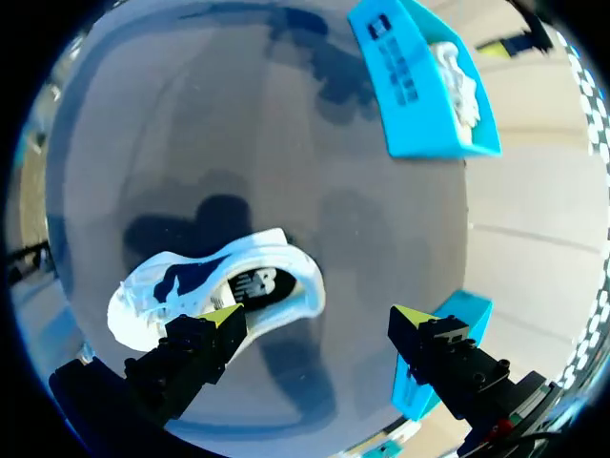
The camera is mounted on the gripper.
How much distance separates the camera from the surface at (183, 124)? The depth is 18.5 centimetres.
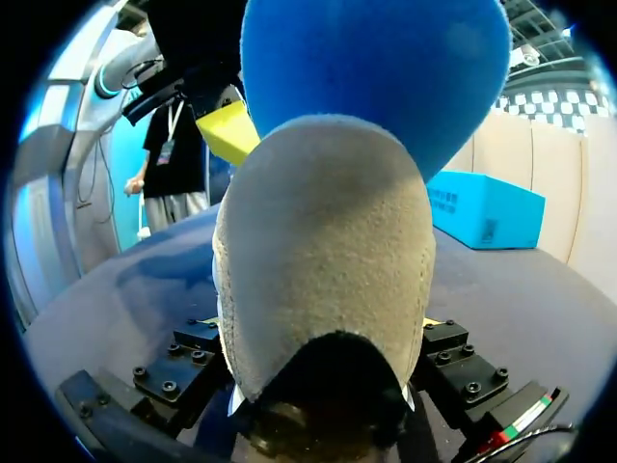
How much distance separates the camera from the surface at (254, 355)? The depth is 5.1 centimetres.
